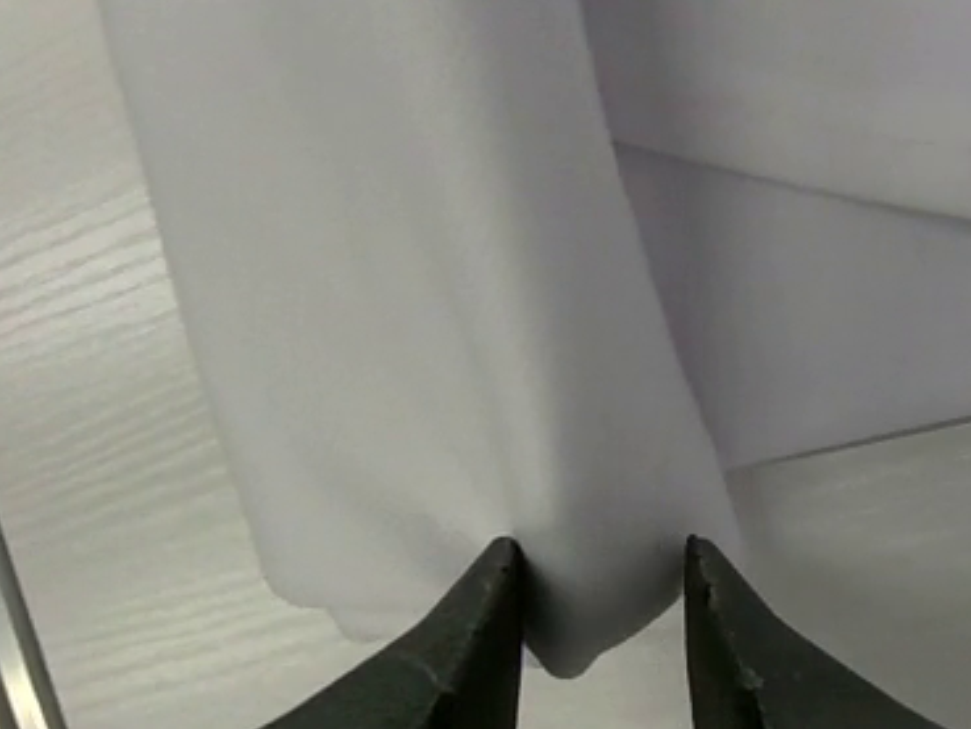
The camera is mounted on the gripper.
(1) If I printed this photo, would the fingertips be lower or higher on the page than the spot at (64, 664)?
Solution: Higher
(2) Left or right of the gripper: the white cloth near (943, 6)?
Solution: Right
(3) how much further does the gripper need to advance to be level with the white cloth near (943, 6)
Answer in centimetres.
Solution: 6 cm
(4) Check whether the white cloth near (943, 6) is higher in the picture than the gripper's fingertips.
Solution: Yes
